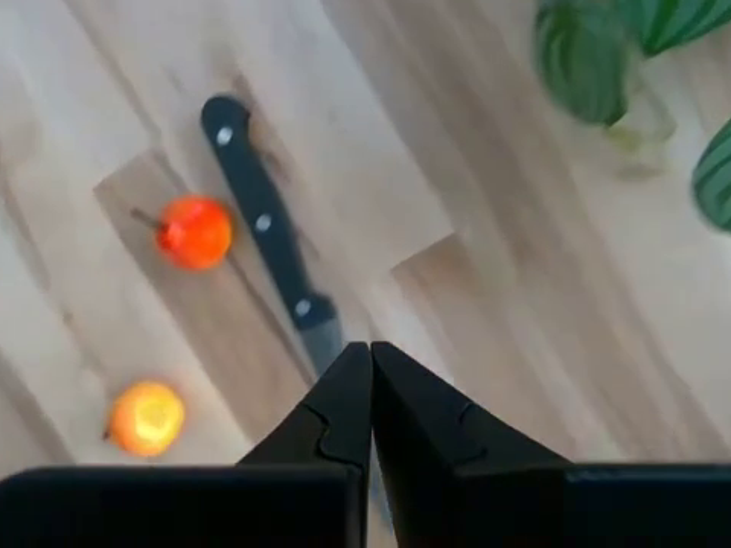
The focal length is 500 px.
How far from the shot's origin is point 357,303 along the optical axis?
0.726 feet

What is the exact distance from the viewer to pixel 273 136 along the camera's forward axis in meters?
0.212

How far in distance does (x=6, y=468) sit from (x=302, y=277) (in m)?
0.194

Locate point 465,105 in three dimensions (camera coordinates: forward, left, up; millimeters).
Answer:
(206, -41, 69)

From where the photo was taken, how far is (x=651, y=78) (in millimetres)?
201

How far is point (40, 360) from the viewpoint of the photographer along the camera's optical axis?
0.234m

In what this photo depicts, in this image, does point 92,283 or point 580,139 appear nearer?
point 580,139

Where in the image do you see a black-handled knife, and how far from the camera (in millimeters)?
[259,213], 207 millimeters

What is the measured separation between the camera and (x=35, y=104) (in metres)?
0.215

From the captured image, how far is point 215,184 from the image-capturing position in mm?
216

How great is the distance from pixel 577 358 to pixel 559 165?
3.25 inches

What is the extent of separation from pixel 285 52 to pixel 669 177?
0.541 feet

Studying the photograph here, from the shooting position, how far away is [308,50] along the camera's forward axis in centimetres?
20.6

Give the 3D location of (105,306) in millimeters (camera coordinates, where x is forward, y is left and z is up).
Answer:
(228, 125, -16)

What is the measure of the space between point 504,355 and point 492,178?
0.077m

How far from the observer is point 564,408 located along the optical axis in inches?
8.77
